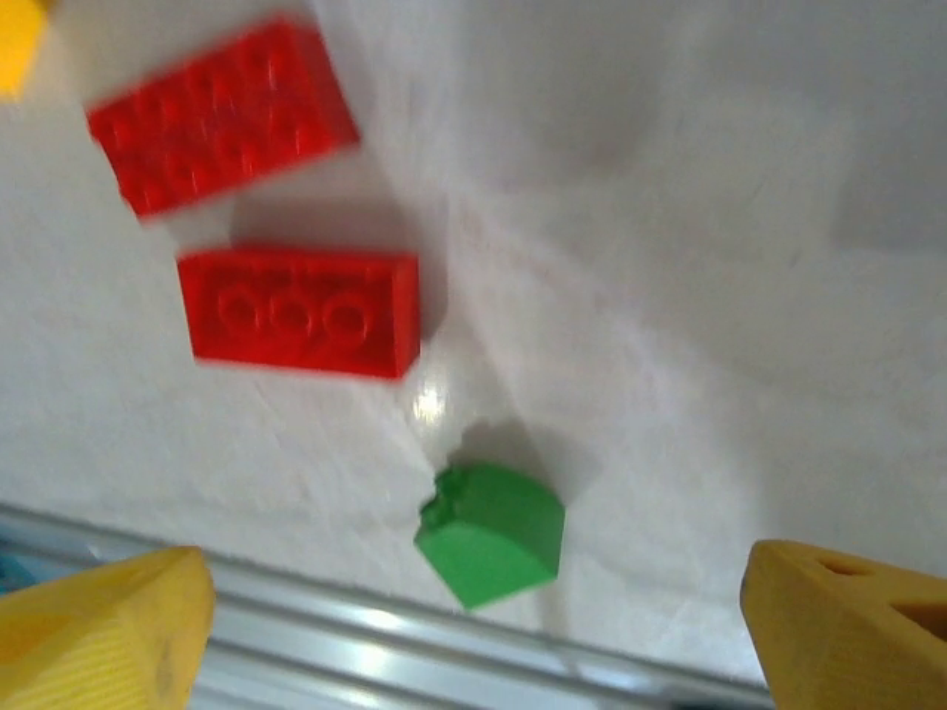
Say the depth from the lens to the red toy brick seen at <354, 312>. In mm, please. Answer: 157 millimetres
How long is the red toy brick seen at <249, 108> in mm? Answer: 64 millimetres
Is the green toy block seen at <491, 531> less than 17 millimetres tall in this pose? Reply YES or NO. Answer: NO
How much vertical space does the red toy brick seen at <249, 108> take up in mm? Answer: 23 millimetres
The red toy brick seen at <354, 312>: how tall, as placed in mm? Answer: 22 millimetres
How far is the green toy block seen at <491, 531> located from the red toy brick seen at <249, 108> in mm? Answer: 125 millimetres
